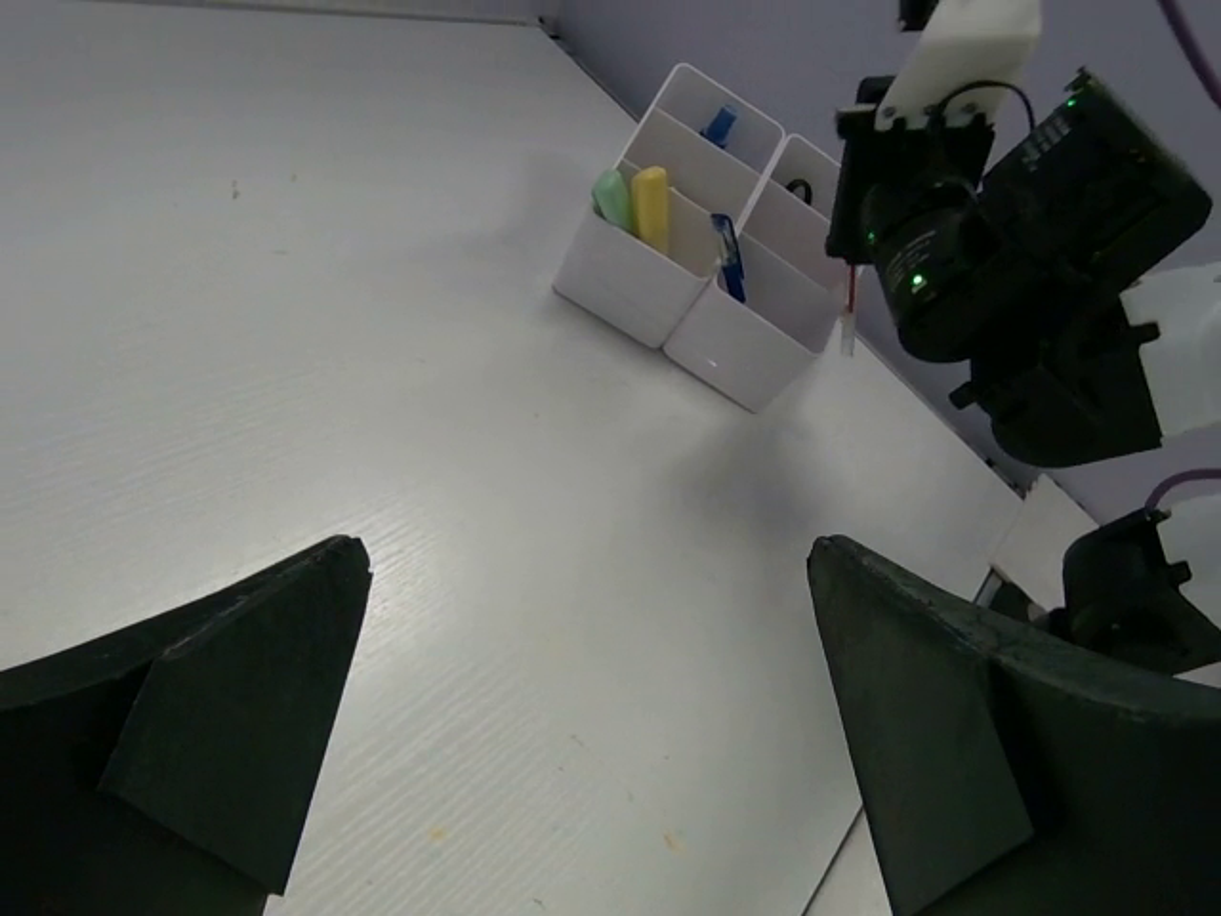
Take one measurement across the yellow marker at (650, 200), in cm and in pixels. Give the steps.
True size ≈ 4.9 cm
Opposite edges: (650, 168), (650, 245)
Size in pixels = 245 - 168 = 77 px
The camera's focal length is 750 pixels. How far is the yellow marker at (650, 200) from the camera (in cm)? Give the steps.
Distance = focal length × true size / size in pixels = 750 × 4.9 / 77 = 47.7 cm
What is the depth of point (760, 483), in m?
0.52
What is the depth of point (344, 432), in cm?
38.5
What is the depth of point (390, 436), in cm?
39.7
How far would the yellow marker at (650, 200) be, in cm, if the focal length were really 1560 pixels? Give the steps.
Distance = focal length × true size / size in pixels = 1560 × 4.9 / 77 = 99.3 cm
